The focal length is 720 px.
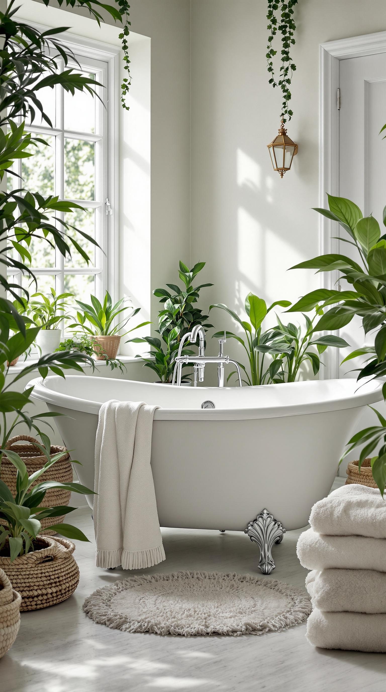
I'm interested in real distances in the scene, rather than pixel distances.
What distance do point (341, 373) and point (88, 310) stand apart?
4.69 feet

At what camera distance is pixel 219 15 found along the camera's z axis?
425cm

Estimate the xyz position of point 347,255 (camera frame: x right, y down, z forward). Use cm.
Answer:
(81, -48, 379)

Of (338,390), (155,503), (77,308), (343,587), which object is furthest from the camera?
(77,308)

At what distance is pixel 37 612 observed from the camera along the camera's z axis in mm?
2439

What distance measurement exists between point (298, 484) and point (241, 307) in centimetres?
169

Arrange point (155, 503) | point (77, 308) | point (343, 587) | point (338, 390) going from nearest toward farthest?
point (343, 587)
point (155, 503)
point (338, 390)
point (77, 308)

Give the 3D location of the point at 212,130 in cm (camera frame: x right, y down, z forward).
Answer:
(12, -130, 436)

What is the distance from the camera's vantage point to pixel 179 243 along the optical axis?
176 inches

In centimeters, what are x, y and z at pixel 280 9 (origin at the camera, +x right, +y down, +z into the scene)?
(48, -185, 396)

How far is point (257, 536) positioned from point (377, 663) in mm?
766

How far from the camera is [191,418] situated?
2.65 m

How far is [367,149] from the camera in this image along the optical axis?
3744 mm

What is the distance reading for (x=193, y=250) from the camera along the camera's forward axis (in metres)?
4.52

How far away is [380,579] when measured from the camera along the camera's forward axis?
2.02 meters

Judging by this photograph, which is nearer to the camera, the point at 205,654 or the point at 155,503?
the point at 205,654

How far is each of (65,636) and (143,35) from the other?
329cm

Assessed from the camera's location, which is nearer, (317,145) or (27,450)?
(27,450)

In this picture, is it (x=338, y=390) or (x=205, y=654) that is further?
(x=338, y=390)

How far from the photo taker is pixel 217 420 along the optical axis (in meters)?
2.63

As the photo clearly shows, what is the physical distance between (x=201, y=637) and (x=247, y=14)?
3380 mm

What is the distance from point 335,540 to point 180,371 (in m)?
1.53

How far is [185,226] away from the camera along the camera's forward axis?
4504 mm
